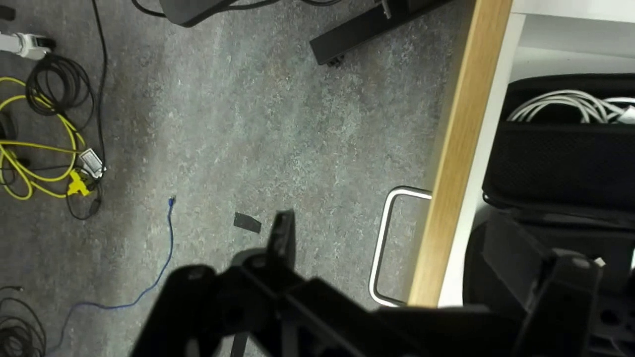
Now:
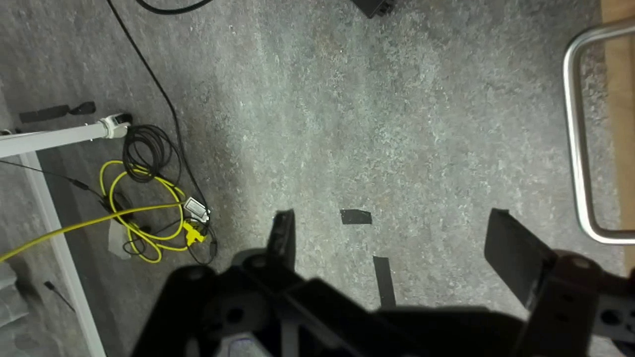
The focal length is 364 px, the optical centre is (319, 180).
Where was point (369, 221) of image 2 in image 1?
[257, 230]
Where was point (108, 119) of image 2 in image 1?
[27, 36]
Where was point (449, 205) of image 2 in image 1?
[327, 238]
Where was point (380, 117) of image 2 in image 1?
[299, 147]
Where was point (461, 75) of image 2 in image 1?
[372, 140]
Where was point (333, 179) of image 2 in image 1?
[239, 183]
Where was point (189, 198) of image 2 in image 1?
[88, 149]
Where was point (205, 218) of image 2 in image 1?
[98, 174]
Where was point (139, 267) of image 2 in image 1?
[0, 198]
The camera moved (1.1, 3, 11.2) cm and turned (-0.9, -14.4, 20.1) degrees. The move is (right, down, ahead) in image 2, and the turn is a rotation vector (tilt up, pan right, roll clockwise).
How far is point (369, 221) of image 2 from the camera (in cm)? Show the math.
Same point in image 1: (257, 230)
Lens distortion: small
Corrected for the turn = (257, 230) rotated by (0.9, 14.4, -20.1) degrees = (367, 226)
Disparity in y = 226 - 221 = 5 px, too small to triangulate
Estimated depth ≈ 112.0 cm
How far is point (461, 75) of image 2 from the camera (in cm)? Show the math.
Same point in image 1: (372, 140)
Lens distortion: small
Corrected for the turn = (372, 140) rotated by (0.9, 14.4, -20.1) degrees = (449, 98)
Disparity in y = 98 - 75 = 23 px
Pixels from centre = 98 - 180 = -82 px
Depth = (focal length × move down - pixels from centre × move ahead) / disparity = (364 × 3 - (-82) × 11.2) / 23 = (1092 - (-918.4)) / 23 = 2010.4 / 23 = 87.4 cm
